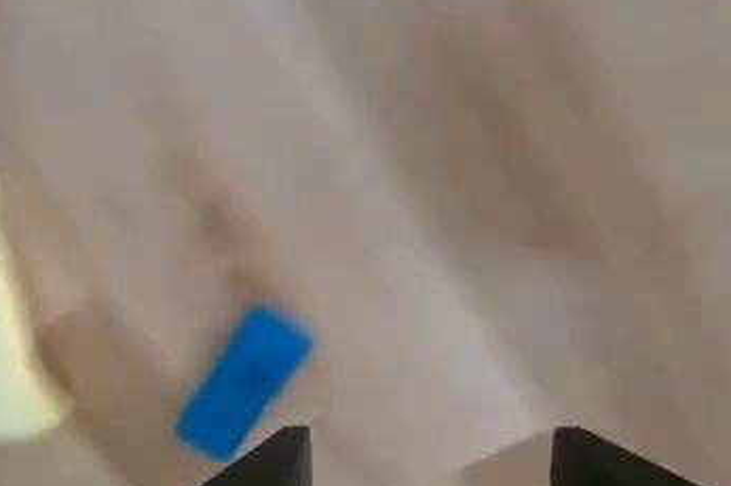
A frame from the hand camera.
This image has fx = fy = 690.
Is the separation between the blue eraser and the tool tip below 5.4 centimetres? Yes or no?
no
